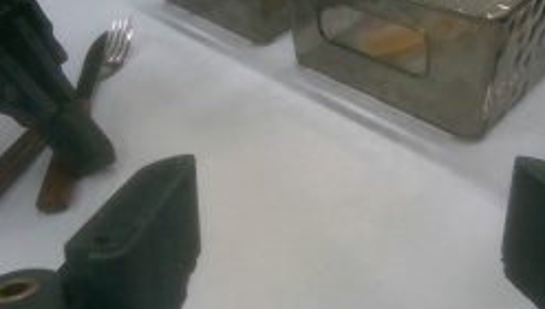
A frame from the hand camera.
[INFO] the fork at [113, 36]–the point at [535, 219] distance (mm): 404
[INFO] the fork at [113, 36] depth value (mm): 425
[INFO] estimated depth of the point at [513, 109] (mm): 284
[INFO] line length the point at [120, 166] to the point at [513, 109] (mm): 242
